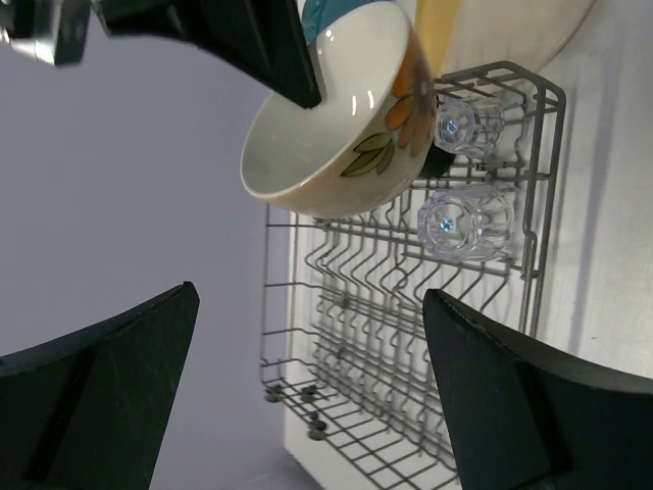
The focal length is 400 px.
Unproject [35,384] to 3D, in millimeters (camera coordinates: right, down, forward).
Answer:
(-50, 23, 68)

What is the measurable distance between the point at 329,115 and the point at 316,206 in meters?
0.091

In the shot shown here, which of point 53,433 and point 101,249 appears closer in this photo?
point 53,433

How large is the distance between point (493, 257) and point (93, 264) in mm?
542

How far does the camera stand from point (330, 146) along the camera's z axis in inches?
10.02

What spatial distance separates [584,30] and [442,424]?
444 mm

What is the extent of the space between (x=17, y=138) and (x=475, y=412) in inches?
24.82

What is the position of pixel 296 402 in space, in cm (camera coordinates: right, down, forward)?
(-4.7, 25.3, 65.1)

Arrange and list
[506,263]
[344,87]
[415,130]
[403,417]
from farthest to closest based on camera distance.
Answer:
[403,417], [506,263], [344,87], [415,130]

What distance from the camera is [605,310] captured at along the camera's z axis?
346 millimetres

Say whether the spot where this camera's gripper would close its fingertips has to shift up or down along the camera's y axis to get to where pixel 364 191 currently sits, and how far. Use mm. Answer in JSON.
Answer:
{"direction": "up", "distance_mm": 44}

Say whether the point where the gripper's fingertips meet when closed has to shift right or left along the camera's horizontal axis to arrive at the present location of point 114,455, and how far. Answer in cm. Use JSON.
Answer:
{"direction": "left", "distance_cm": 4.4}

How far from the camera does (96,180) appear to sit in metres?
0.573

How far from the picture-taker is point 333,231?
2.161 ft

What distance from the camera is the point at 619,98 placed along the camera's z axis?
1.082 ft

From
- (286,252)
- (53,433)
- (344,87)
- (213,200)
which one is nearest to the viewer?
(53,433)

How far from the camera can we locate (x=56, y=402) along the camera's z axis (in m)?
0.073

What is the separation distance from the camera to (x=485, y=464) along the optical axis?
9.3 centimetres

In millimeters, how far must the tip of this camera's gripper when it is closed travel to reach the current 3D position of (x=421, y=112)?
97

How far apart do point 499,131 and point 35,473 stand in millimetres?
399

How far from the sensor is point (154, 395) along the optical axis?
0.114 meters

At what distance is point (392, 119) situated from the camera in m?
0.164

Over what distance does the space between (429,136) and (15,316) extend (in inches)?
23.65

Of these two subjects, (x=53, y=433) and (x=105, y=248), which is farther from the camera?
(x=105, y=248)

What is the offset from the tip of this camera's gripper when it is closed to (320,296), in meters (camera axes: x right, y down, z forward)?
(-0.001, 0.067, 0.545)

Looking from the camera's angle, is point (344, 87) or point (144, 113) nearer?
point (344, 87)

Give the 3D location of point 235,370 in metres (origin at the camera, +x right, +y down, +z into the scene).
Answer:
(-0.168, 0.229, 0.745)
